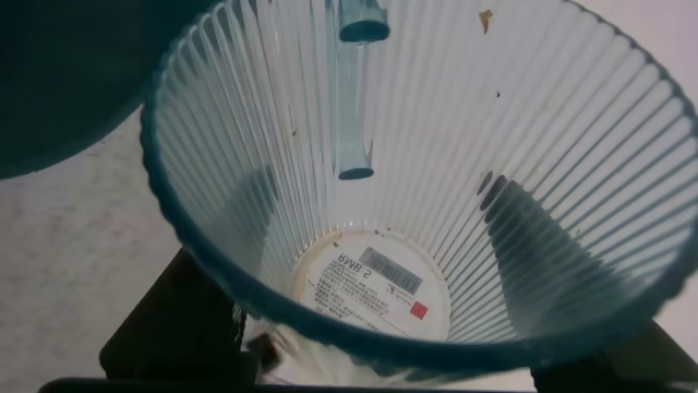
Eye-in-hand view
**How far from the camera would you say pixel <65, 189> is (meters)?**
Pixel <65, 189> sits about 0.208 metres away.

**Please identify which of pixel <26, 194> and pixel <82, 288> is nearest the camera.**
Pixel <26, 194> is closer to the camera.

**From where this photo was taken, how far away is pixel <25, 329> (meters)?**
That's 0.215 metres.

